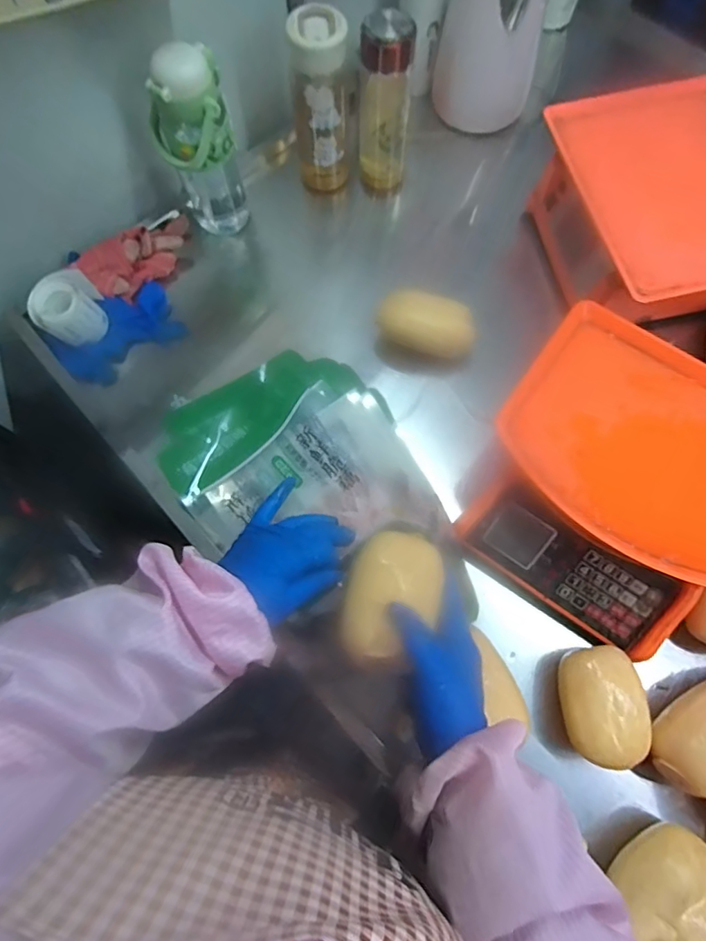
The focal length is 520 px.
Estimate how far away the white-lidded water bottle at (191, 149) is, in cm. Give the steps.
Endpoints: (175, 41), (216, 235)
Actual size ~ 25.7 cm
Apparent size = sqrt((216 - 175)**2 + (235 - 41)**2) = 198 px
Distance from the camera = focal length * actual size / apparent size = 520 * 25.7 / 198 = 67.5 cm
